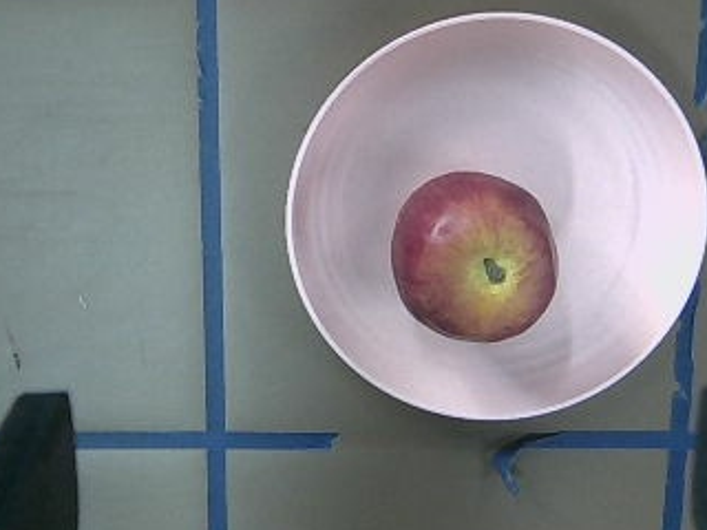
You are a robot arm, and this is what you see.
Question: Give me the depth of the surface at (489, 358). In inches, please. Return JSON.
Answer: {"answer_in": 20.6}

Question: I want the depth gap: how far behind the surface at (20, 526) is the wide pink plate at (599, 113), in inches? Return JSON.
Answer: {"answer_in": 14.4}

Question: How much distance separates the camera from the red apple at (471, 257), in inches? Return JSON.
Answer: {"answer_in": 17.3}

Question: So how far away from us is the surface at (233, 484) in this picture, in inches? Return JSON.
Answer: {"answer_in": 21.6}

Question: please estimate depth for the surface at (405, 184)
In inches, please. Return JSON.
Answer: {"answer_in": 19.6}

Question: Please report the distance between the lens and the surface at (118, 325). In inches, please. Return JSON.
Answer: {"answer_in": 20.6}

